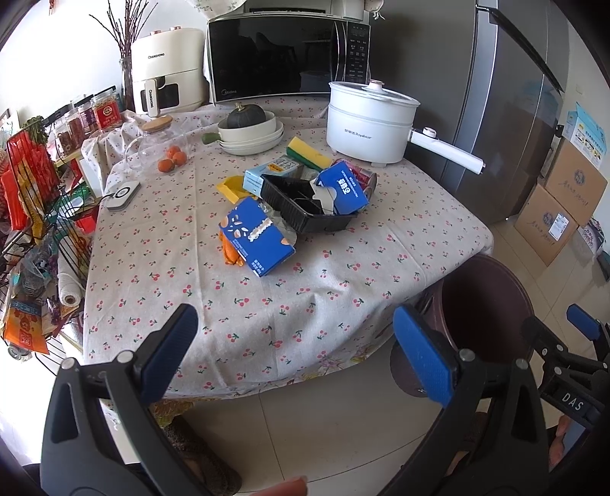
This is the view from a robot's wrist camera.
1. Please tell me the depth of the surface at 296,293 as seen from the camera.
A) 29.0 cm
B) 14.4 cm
A
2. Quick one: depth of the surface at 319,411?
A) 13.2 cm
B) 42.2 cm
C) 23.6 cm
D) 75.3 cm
B
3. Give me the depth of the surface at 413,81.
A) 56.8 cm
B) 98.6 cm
A
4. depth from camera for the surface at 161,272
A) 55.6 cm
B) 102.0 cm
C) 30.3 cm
C
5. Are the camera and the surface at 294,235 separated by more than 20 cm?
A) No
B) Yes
B
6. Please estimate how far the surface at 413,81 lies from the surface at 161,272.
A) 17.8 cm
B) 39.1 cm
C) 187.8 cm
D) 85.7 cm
D
